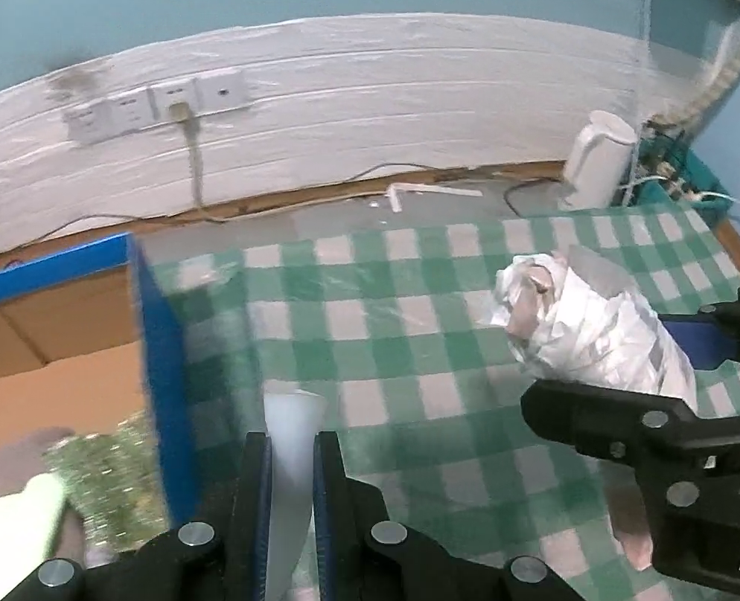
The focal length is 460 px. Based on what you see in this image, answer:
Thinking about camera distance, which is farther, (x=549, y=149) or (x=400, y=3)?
(x=549, y=149)

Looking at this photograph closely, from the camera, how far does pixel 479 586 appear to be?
7.2 cm

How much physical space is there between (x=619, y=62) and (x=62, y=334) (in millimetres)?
1219

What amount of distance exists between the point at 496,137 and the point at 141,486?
40.13 inches

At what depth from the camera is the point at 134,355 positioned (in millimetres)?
327

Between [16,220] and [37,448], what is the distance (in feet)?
2.60

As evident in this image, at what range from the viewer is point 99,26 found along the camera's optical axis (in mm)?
559

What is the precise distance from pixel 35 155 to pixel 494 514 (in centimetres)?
93.8

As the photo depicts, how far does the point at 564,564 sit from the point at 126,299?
36.6cm

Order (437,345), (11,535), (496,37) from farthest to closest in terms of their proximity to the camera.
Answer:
(496,37), (437,345), (11,535)

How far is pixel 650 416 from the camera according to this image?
9.6cm

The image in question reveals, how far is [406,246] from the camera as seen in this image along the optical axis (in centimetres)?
39.8

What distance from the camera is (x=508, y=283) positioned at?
0.451 ft

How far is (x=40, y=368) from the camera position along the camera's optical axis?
310 millimetres

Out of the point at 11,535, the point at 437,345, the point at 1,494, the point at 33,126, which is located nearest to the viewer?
the point at 11,535

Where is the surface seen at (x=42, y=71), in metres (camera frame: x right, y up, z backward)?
(-0.543, 0.418, -0.570)

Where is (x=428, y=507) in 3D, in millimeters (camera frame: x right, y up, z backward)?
(43, -134, -278)

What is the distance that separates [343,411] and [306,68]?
679mm

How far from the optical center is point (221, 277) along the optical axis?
361 millimetres

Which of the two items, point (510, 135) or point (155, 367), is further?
point (510, 135)

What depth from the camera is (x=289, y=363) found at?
318mm

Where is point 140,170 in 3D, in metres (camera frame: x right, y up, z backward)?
(-0.449, 0.269, -0.807)

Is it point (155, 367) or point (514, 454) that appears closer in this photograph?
point (155, 367)
